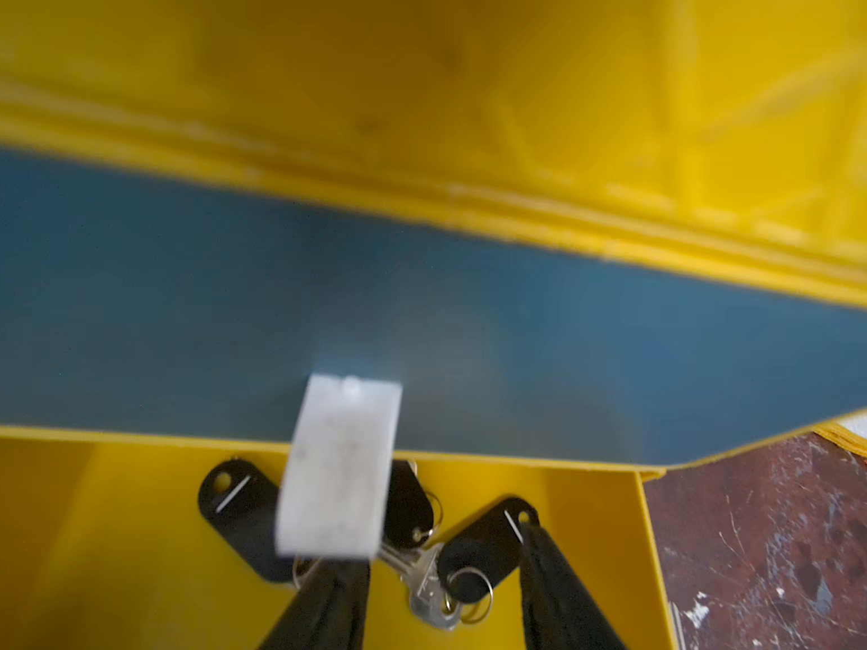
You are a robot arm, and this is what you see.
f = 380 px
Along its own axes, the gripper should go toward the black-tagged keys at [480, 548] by 0.6 inches to the right and 2.1 inches down.
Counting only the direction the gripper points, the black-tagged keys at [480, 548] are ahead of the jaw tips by 1.5 inches.
